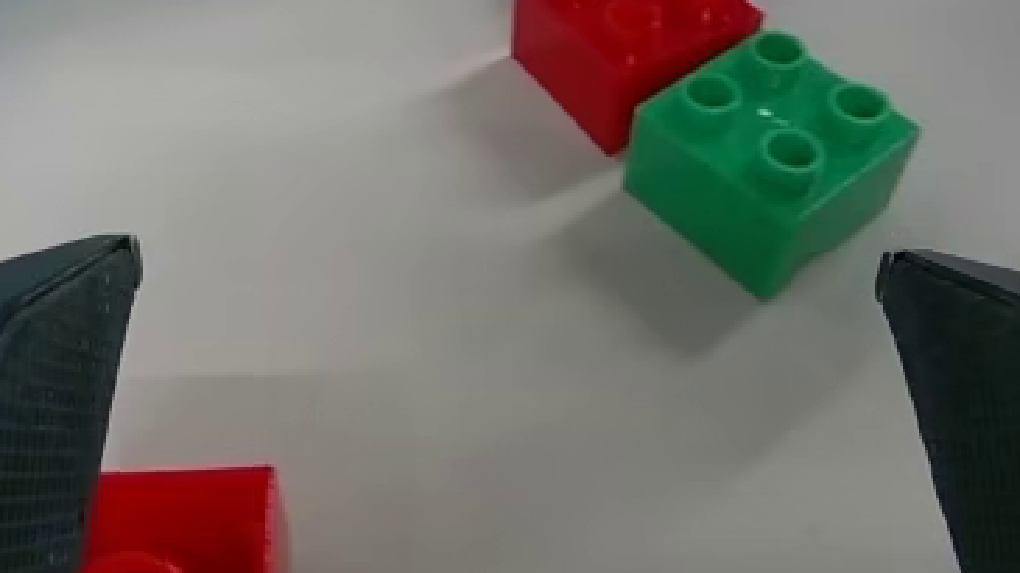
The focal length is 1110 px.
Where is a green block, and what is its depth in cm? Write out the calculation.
Position in the image: (764, 152)
Endpoints: (679, 81), (860, 227)
Size in pixels = √((860 − 679)² + (227 − 81)²) = 233 px
Physical size ≈ 3.7 cm
Depth = focal length × physical size ÷ size in pixels = 1110 × 3.7 ÷ 233 = 17.6 cm
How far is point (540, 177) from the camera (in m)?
0.192
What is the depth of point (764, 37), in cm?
18.2
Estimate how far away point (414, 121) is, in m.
0.202
